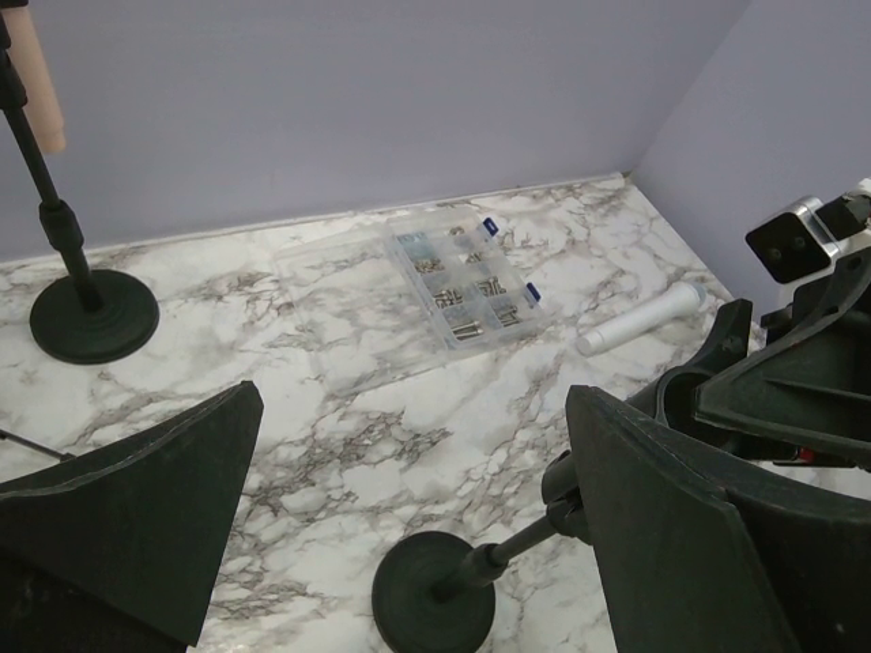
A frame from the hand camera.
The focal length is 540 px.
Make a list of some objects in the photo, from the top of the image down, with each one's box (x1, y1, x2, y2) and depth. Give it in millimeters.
- white cylindrical tube: [3, 7, 65, 154]; 387 mm
- black microphone stand: [0, 16, 159, 365]; 512 mm
- clear plastic organizer box: [275, 208, 547, 396]; 635 mm
- white cylindrical tube: [577, 282, 706, 356]; 735 mm

